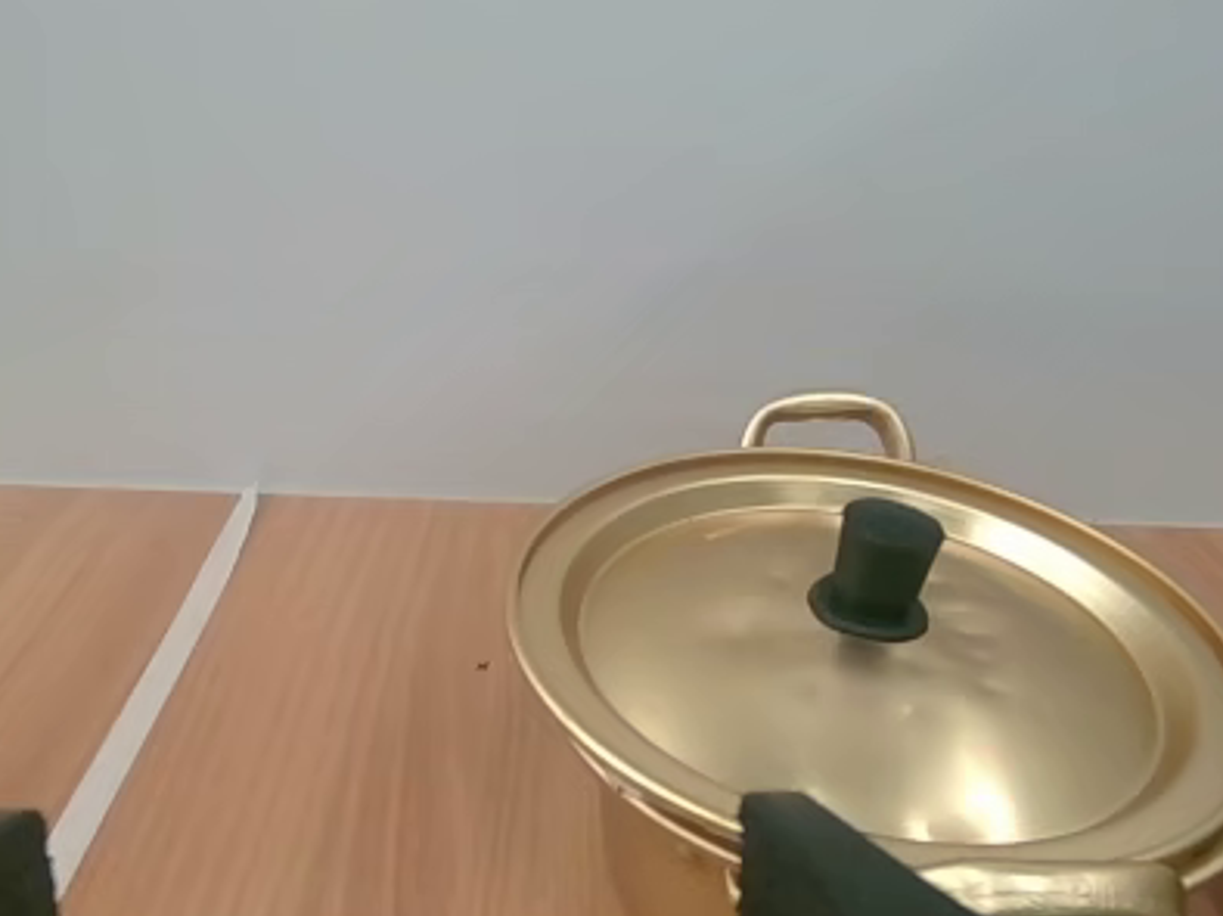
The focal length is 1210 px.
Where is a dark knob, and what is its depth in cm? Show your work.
Location: (886, 548)
Edge pixels: (863, 638), (890, 501)
Apparent size = √((890 − 863)² + (638 − 501)²) = 140 px
True size ≈ 3.2 cm
Distance from the camera = focal length × true size ÷ apparent size = 1210 × 3.2 ÷ 140 = 27.7 cm
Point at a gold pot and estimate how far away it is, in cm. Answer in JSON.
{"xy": [1019, 706], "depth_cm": 25.9}
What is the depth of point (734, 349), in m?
0.459
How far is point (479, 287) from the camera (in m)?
0.450
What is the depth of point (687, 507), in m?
0.329
